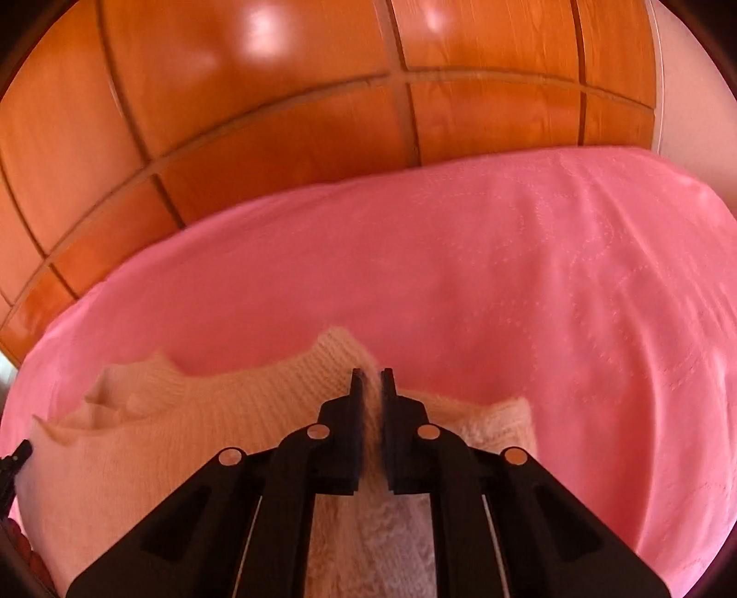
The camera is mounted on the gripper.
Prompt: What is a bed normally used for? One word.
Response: Sleeping

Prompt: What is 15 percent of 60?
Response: 15 percent of 60 is 9.

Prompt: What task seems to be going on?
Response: A gripper seems to be handling or folding a knitted garment.

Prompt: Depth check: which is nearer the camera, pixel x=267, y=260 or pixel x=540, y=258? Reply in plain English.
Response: Pixel x=540, y=258 is closer.

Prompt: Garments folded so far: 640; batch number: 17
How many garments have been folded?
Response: 640 garments

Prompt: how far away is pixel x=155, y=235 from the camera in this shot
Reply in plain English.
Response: Roughly 38.3 cm.

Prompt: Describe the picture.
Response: A black two-fingered gripper holds a beige knitted garment over a pink cover, with glossy orange-brown wooden panels behind.

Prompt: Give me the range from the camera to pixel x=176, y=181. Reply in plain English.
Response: 33.2 cm, roughly.

